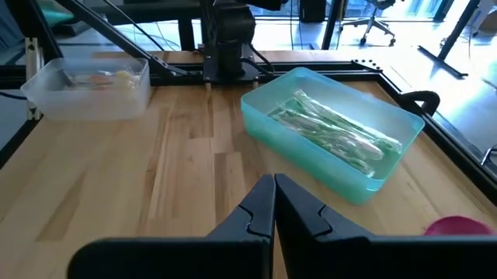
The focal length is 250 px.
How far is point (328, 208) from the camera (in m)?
0.073
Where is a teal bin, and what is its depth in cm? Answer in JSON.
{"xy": [380, 115], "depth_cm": 44.9}
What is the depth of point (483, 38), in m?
3.328
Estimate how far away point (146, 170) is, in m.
0.384
